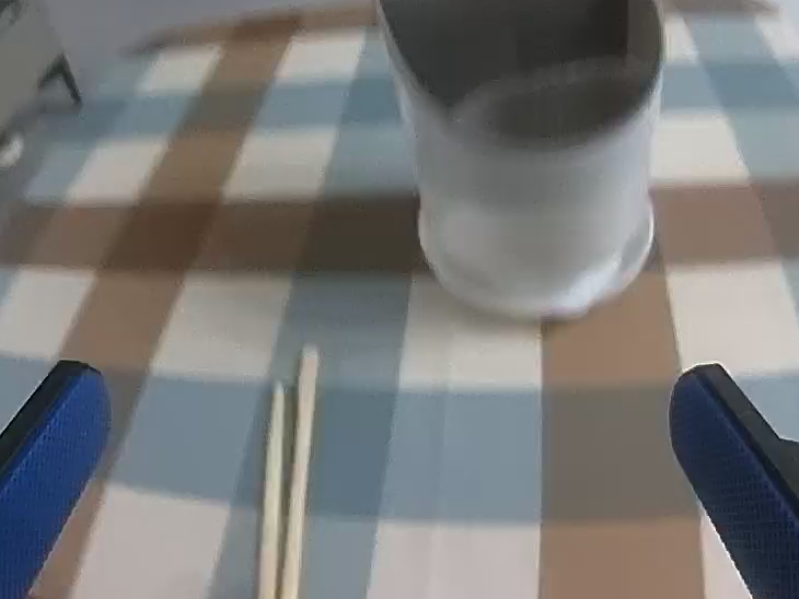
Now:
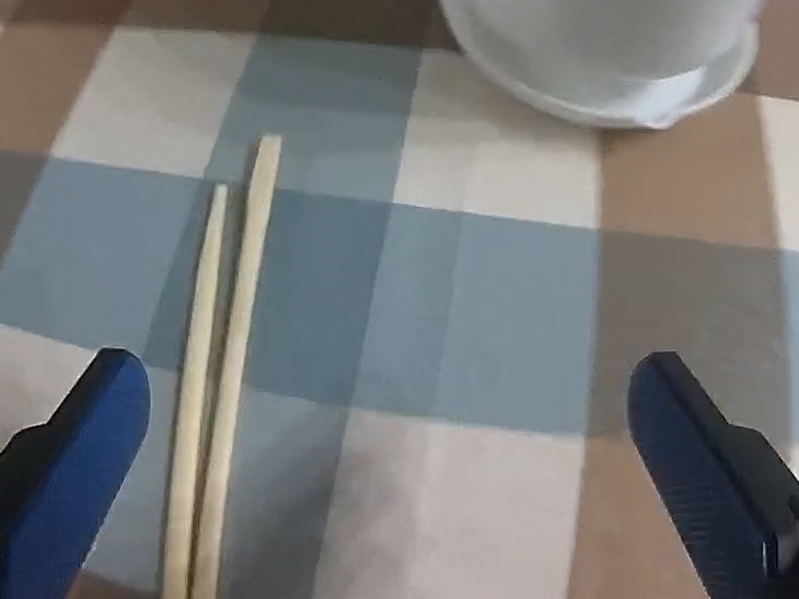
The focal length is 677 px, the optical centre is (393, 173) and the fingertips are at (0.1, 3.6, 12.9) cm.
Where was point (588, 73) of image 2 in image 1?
[527, 280]
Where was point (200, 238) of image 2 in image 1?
[267, 422]
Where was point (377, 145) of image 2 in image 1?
[384, 349]
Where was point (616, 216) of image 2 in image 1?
[556, 380]
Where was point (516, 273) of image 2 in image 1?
[485, 426]
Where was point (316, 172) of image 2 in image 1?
[344, 371]
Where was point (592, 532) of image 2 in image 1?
[551, 589]
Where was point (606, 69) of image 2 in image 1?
[539, 275]
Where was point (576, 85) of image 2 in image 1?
[521, 289]
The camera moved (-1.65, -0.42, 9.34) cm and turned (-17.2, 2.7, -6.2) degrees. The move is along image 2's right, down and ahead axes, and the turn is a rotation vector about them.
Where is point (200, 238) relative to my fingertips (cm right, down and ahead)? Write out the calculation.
Same point in image 1: (267, 422)
Lens distortion: too large to triangulate
Estimated depth ≈ 19.6 cm
Right of the camera ≈ -5.8 cm
Down from the camera ≈ 2.0 cm
Offset = (right, down, depth) - fingertips = (-5.8, 2.0, 19.6) - (0.1, 3.6, 12.9) = (-5.9, -1.6, 6.7) cm
Between the fingers? no
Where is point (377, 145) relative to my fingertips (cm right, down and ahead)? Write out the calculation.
Same point in image 1: (384, 349)
Lens distortion: small
Corrected for the turn = (384, 349) rotated by (17.2, -2.7, 6.2) degrees = (345, 139)
Disparity in x = 345 - 377 = -32 px
Pixels from centre = 345 - 393 = -48 px
Depth = (focal length * move right - pixels from centre * move ahead) / disparity = (677 * (-1.65) - (-48) * 9.34) / (-32) = (-1117.05 - (-448.32)) / (-32) = -668.73 / (-32) = 20.9 cm
Right of the camera = (x - centre x) * depth / focal length = (377 - 393) * 20.9 / 677 = -0.5 cm
Down from the camera = (y - centre y) * depth / focal length = (145 - 173) * 20.9 / 677 = -0.9 cm
Offset = (right, down, depth) - fingertips = (-0.5, -0.9, 20.9) - (0.1, 3.6, 12.9) = (-0.6, -4.5, 8.0) cm
Between the fingers? no
